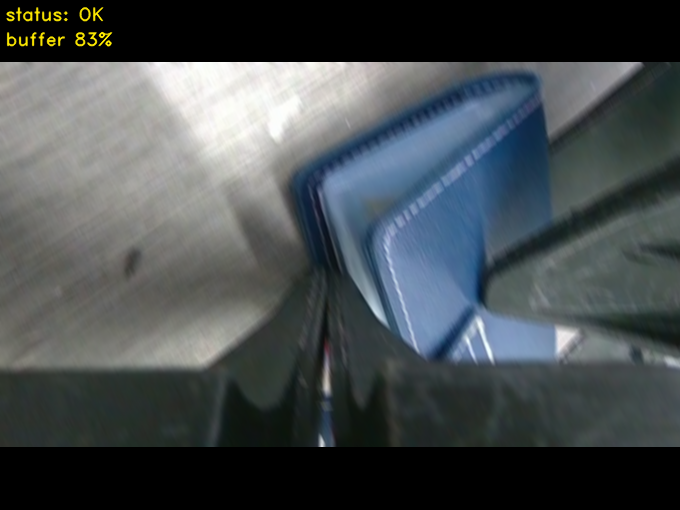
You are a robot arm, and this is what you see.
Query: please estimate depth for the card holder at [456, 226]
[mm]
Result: 146 mm
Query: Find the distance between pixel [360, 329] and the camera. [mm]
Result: 101 mm
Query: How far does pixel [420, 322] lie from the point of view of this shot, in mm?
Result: 149 mm
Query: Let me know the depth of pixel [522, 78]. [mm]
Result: 149 mm
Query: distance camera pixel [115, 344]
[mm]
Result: 124 mm
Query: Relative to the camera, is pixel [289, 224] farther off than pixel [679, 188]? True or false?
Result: true
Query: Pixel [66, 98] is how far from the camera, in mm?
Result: 97 mm
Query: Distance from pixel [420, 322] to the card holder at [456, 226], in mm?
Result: 27 mm
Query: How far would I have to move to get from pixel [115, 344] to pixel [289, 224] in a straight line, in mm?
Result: 49 mm
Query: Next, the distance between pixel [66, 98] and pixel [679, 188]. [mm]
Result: 123 mm
